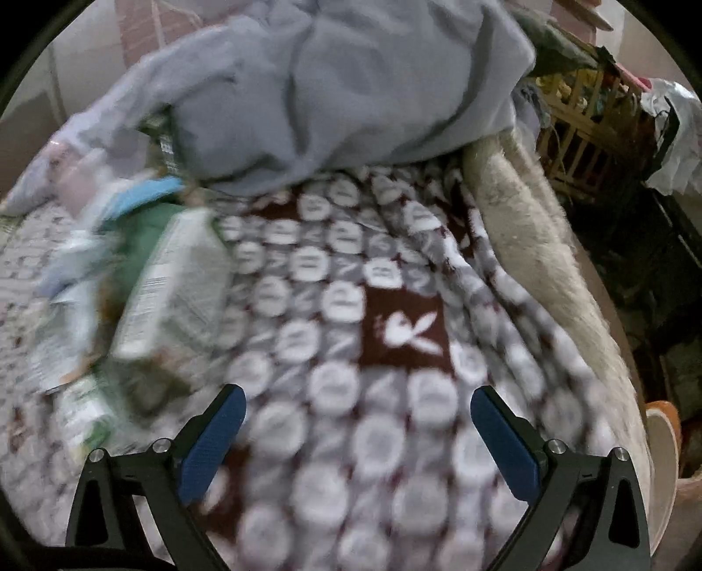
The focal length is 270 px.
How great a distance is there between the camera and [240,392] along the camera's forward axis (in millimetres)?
100

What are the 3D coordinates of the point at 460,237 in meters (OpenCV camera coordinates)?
(0.074, -0.051, 0.171)

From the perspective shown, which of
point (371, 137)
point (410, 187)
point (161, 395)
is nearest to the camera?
point (161, 395)

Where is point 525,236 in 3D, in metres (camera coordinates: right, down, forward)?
(0.105, -0.046, 0.137)

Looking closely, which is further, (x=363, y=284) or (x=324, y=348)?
(x=363, y=284)

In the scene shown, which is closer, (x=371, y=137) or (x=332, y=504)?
(x=332, y=504)

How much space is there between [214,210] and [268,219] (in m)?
0.071

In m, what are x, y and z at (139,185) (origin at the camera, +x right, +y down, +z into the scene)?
(-0.175, -0.104, 0.152)

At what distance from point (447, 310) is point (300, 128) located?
0.180 m

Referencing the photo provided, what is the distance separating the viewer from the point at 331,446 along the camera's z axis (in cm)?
11.2

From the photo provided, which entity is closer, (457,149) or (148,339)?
(148,339)

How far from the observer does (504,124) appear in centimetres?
14.7

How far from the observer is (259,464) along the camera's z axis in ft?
0.352

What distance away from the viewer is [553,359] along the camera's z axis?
111 millimetres

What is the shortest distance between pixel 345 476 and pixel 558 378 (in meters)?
0.115

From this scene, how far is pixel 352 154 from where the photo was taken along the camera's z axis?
190mm

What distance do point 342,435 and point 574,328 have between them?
131 mm

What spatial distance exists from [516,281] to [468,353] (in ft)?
0.172

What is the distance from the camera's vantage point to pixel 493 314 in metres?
0.140

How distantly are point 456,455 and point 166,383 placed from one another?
157 mm

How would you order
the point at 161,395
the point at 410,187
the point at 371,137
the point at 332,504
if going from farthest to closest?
the point at 410,187 > the point at 371,137 > the point at 161,395 > the point at 332,504

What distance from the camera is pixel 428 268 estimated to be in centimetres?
17.8

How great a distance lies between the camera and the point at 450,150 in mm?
185
